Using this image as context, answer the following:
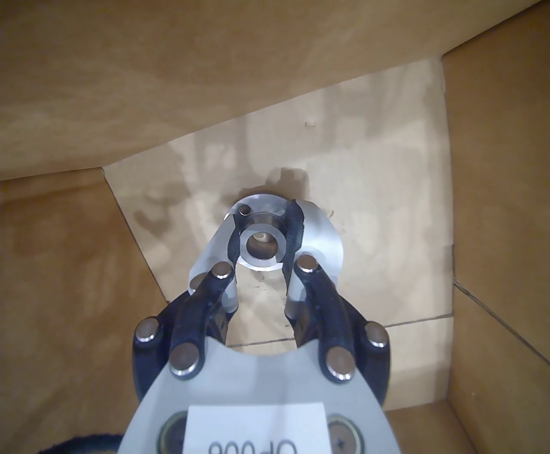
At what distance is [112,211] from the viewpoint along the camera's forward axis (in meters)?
0.14

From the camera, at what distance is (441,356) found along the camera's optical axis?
16.1 centimetres

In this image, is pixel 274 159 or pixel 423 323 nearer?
pixel 274 159

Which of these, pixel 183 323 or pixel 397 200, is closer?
pixel 183 323

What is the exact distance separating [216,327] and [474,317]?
0.17 m

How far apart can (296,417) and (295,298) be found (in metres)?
0.04

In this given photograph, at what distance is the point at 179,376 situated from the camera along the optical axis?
0.05m

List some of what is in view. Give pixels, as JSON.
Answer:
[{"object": "small metal ring", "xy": [261, 246]}]

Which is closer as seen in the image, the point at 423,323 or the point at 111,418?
the point at 111,418

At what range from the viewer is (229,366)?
0.190ft

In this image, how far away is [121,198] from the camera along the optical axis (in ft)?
0.47

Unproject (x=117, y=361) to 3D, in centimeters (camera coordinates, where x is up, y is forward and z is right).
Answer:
(-8.9, 12.0, -9.4)

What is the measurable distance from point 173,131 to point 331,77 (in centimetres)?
8.9

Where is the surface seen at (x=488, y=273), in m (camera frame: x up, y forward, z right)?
(-0.033, 0.112, 0.130)

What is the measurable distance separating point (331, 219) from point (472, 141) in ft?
0.28

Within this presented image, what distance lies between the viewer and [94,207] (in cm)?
13.0

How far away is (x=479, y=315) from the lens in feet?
0.41

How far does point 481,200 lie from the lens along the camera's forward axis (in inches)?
4.14
